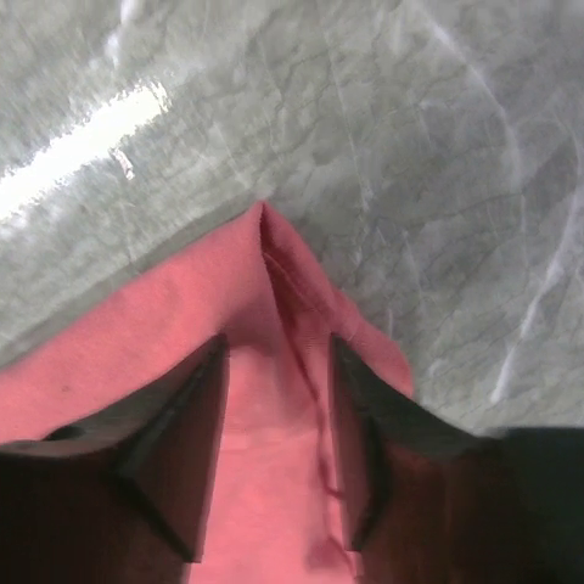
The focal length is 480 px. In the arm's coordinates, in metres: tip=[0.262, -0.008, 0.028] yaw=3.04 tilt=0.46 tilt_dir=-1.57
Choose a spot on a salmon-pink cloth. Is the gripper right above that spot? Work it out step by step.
Salmon-pink cloth: at (250, 282)
Spot straight below the gripper: (280, 328)
Offset right in the image: about -0.009 m
Offset up in the image: about 0.017 m
Image right, in the arm's axes = (cos(yaw), sin(yaw)) = (cos(3.04), sin(3.04)) = (-0.995, 0.101)
Image up, in the arm's axes = (-sin(yaw), cos(yaw)) = (-0.101, -0.995)
Move = offset right * image right + offset up * image up = -0.009 * (-0.995, 0.101) + 0.017 * (-0.101, -0.995) = (0.007, -0.018) m
New position = tip + move = (0.262, -0.008) + (0.007, -0.018) = (0.269, -0.026) m
Distance to move = sqrt(0.007^2 + (-0.018)^2) = 0.019 m
Lined up (within 0.02 m)? 0.019 < 0.02, so yes
